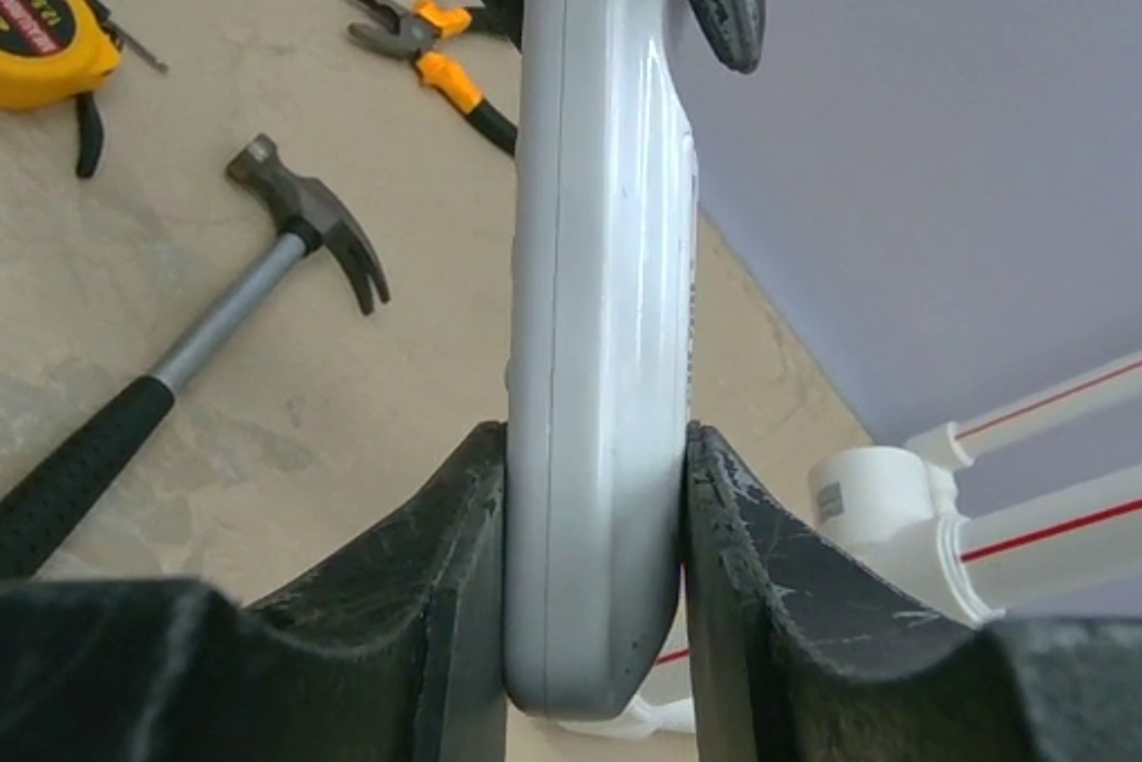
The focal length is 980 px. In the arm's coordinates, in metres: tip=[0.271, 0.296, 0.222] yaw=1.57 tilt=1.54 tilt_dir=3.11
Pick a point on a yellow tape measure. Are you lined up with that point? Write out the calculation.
Yellow tape measure: pixel (1, 34)
Spot straight below the gripper: (87, 734)
Error right in the image: about -0.104 m
Error up in the image: about 0.187 m
Image right, in the arm's axes = (cos(yaw), sin(yaw)) = (cos(1.57), sin(1.57)) = (0.001, 1.000)
Image up, in the arm's axes = (-sin(yaw), cos(yaw)) = (-1.000, 0.001)
Move = error right * image right + error up * image up = -0.104 * (0.001, 1.000) + 0.187 * (-1.000, 0.001) = (-0.187, -0.104) m
Target = tip + move = (0.271, 0.296) + (-0.187, -0.104) = (0.084, 0.192) m
Length of the move = sqrt((-0.187)^2 + (-0.104)^2) = 0.214 m
Lined up (within 0.02 m)? 0.214 >= 0.02, so no
